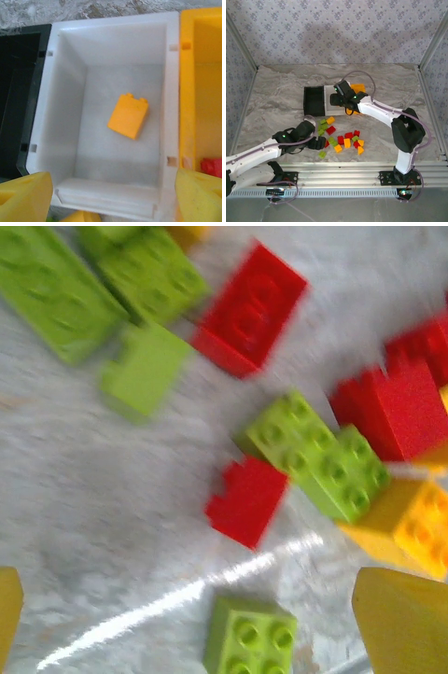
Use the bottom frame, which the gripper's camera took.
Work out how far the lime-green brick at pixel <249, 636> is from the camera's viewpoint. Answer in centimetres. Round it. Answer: Roughly 15 cm
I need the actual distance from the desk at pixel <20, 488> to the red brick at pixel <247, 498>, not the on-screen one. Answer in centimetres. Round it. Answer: Roughly 9 cm
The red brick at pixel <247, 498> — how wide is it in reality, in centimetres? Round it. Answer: Roughly 2 cm
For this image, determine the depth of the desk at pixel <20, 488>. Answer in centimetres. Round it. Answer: Roughly 15 cm
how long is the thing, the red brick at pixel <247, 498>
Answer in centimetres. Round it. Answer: Roughly 3 cm
